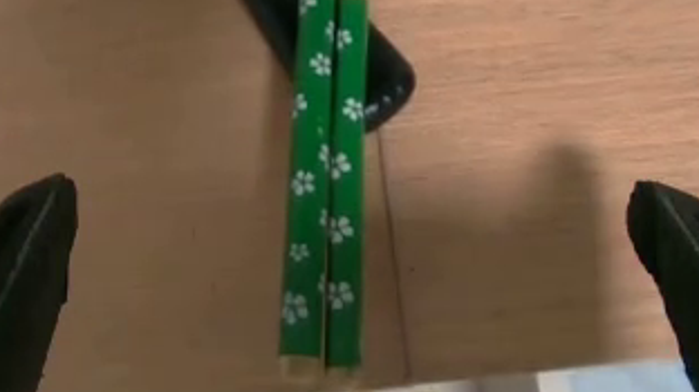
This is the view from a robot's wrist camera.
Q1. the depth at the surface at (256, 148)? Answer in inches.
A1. Around 6 in.

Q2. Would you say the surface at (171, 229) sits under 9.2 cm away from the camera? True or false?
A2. False.

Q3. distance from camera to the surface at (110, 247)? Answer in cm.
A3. It's roughly 15 cm from the lens.

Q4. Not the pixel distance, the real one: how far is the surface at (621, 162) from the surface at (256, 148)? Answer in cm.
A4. It comes to 8 cm.

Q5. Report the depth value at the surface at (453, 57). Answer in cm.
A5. It's 17 cm away.

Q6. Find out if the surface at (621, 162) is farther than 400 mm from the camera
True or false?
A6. False.

